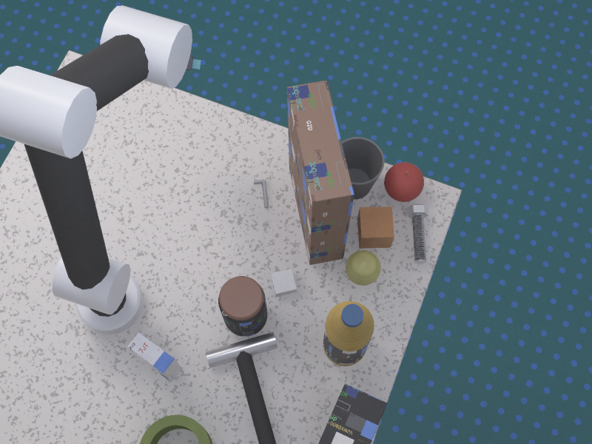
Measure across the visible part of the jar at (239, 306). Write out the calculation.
Actual span ~ 6.8 cm
Edges: (221, 313), (264, 299)
Span in pixels = sqrt((264 - 221)**2 + (313 - 299)**2) = 45 px
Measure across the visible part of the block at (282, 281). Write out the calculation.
Actual span ~ 3.9 cm
Edges: (280, 271), (286, 294)
Span in pixels = sqrt((286 - 280)**2 + (294 - 271)**2) = 24 px
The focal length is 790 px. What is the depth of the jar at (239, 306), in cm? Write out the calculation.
Distance from the camera = focal length * actual span / span in pixels = 790 * 6.8 / 45 = 119.4 cm
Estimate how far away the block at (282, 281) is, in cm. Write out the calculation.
Distance from the camera = focal length * actual span / span in pixels = 790 * 3.9 / 24 = 128.4 cm
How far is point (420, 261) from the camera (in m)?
1.288
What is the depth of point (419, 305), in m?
1.281
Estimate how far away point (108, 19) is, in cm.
92.3
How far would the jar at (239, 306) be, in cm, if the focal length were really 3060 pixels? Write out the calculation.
Distance from the camera = focal length * actual span / span in pixels = 3060 * 6.8 / 45 = 462.4 cm
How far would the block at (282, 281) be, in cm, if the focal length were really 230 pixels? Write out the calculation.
Distance from the camera = focal length * actual span / span in pixels = 230 * 3.9 / 24 = 37.4 cm
